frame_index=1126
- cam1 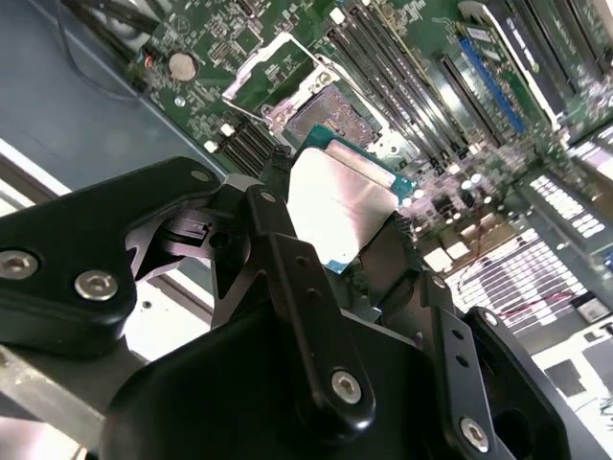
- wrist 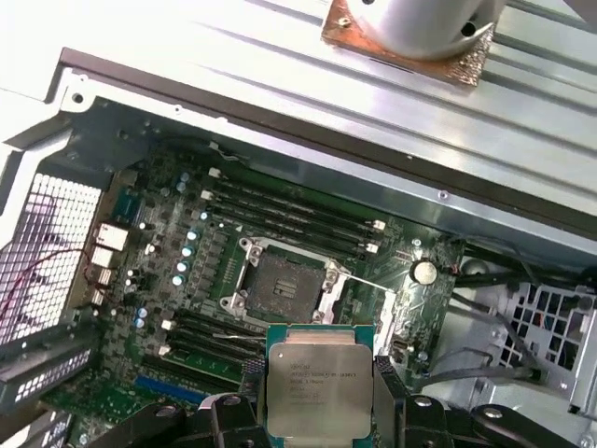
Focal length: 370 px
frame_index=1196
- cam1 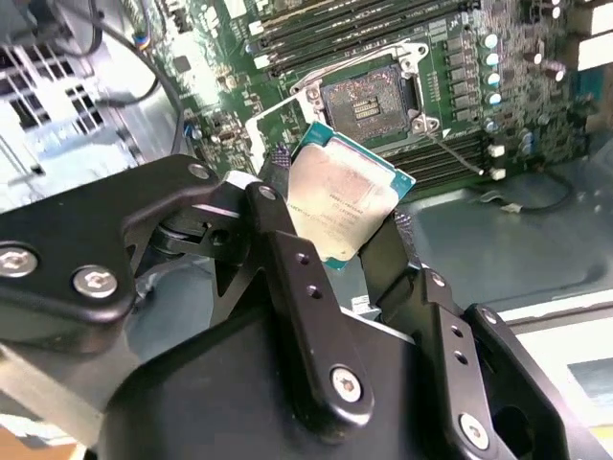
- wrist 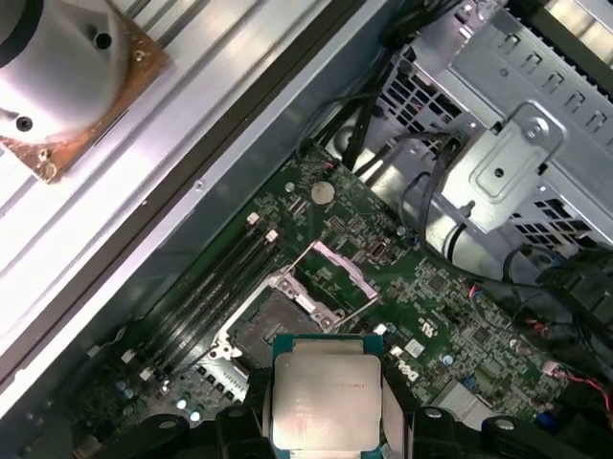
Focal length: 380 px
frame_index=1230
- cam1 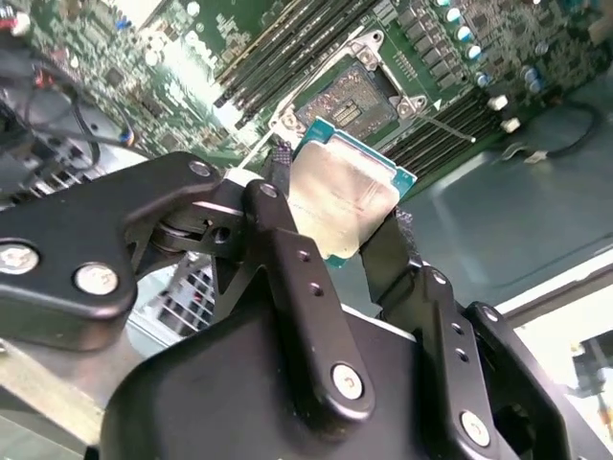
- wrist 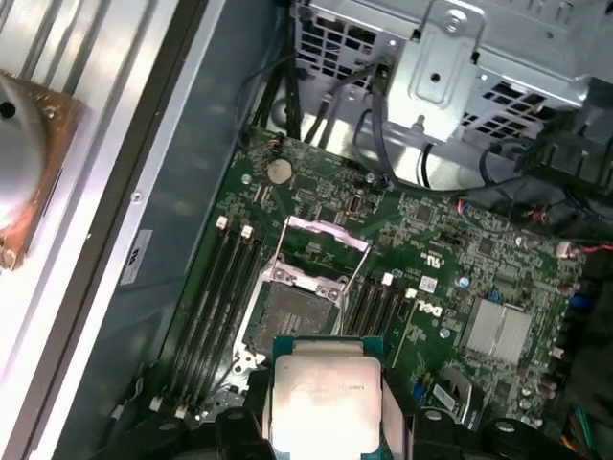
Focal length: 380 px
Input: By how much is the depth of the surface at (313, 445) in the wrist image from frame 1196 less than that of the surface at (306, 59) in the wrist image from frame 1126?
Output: 209 mm
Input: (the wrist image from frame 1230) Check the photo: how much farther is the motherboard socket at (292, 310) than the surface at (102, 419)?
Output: approximately 66 mm
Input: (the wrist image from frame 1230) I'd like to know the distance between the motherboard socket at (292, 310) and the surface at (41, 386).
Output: approximately 179 mm
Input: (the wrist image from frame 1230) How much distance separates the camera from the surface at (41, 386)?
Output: approximately 154 mm
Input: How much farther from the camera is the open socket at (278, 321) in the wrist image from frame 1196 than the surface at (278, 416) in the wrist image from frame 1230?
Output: 166 mm
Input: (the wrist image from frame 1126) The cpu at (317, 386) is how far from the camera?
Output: approximately 150 mm
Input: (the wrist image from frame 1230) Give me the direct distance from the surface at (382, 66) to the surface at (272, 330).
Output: approximately 211 mm
